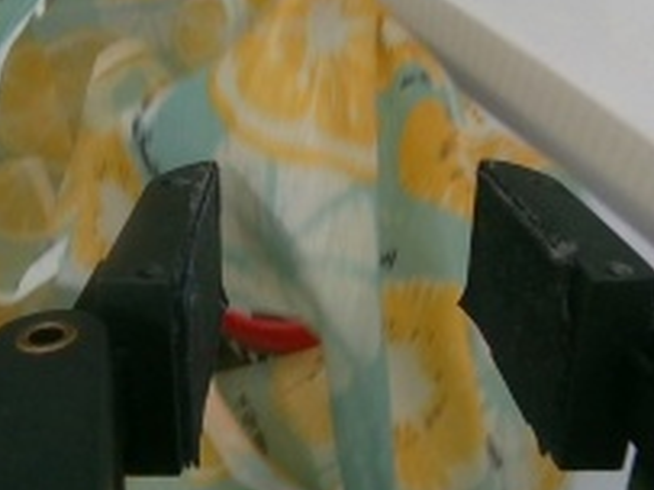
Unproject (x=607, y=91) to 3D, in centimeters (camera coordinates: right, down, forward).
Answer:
(13.3, -7.3, 33.2)

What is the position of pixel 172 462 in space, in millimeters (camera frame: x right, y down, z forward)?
(-16, 23, 76)

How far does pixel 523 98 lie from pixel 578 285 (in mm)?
262

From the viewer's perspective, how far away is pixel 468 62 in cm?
34.1

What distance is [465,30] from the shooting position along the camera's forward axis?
12.89 inches

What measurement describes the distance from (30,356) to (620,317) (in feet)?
0.196

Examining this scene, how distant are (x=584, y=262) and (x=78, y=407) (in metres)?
0.054

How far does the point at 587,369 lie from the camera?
0.257 ft

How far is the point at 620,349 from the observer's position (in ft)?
0.255

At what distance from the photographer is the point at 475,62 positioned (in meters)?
0.336

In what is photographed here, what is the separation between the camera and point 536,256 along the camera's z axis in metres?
0.084

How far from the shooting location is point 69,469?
5.2 cm

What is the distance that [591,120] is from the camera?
0.293m

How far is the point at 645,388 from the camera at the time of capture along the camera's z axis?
0.249ft

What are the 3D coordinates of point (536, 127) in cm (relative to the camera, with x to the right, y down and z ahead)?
(9.7, -5.5, 32.4)
